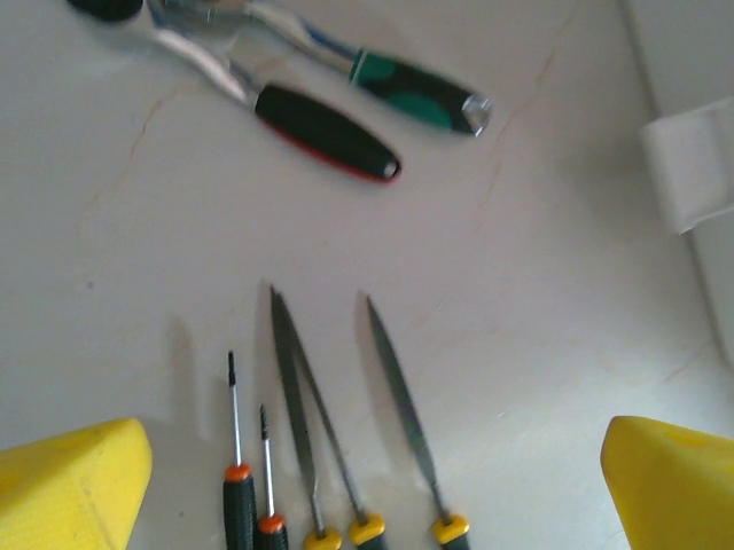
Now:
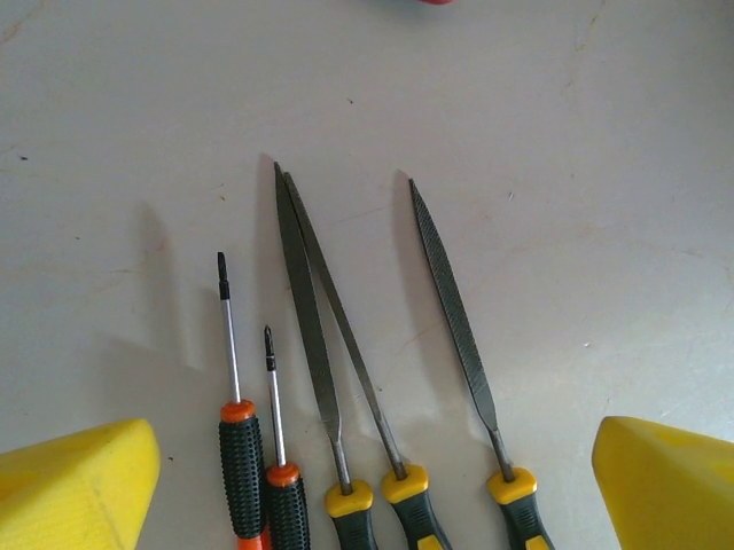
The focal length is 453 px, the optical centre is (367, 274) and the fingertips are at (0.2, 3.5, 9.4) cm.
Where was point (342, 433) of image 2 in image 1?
[317, 488]
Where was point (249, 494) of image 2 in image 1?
[245, 540]
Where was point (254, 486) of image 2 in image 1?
[248, 533]
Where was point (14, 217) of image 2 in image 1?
[78, 326]
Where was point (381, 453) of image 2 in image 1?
[347, 504]
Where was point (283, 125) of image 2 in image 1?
[277, 259]
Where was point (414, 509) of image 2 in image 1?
[373, 548]
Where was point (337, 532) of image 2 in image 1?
out of view
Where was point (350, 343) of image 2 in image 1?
[324, 416]
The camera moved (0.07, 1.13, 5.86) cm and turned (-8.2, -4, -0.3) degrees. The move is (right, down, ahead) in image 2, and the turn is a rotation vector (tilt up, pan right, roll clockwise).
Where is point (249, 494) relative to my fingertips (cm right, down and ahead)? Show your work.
In image 1: (245, 540)
Lens distortion: small
Corrected for the turn = (245, 540) rotated by (8.2, 4, 0.3) degrees = (284, 455)
Parallax in y = 455 - 494 = -39 px
Pixels from centre = 455 - 274 = 181 px
Depth = (focal length * move down - pixels from centre * move ahead) / parallax = (453 * 1.13 - 181 * 5.86) / (-39) = (511.89 - 1060.66) / (-39) = -548.77 / (-39) = 14.1 cm
Right of the camera = (x - centre x) * depth / focal length = (249 - 367) * 14.1 / 453 = -3.7 cm
Down from the camera = (y - centre y) * depth / focal length = (494 - 274) * 14.1 / 453 = 6.8 cm
From the fingertips = (right, down, depth) - fingertips = (-3.7, 6.8, 14.1) - (0.2, 3.5, 9.4) = (-3.9, 3.3, 4.7) cm
Is that point where the fingertips would close? no
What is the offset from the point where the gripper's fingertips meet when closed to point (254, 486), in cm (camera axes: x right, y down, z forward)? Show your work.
In image 1: (248, 533)
Lens distortion: small
Corrected for the turn = (248, 533) rotated by (8.2, 4, 0.3) degrees = (287, 449)
Parallax in y = 449 - 486 = -37 px
Pixels from centre = 449 - 274 = 175 px
Depth = (focal length * move down - pixels from centre * move ahead) / parallax = (453 * 1.13 - 175 * 5.86) / (-37) = (511.89 - 1025.5) / (-37) = -513.61 / (-37) = 13.9 cm
Right of the camera = (x - centre x) * depth / focal length = (254 - 367) * 13.9 / 453 = -3.5 cm
Down from the camera = (y - centre y) * depth / focal length = (486 - 274) * 13.9 / 453 = 6.5 cm
From the fingertips = (right, down, depth) - fingertips = (-3.5, 6.5, 13.9) - (0.2, 3.5, 9.4) = (-3.7, 3.0, 4.5) cm
Is that point where the fingertips would close? no
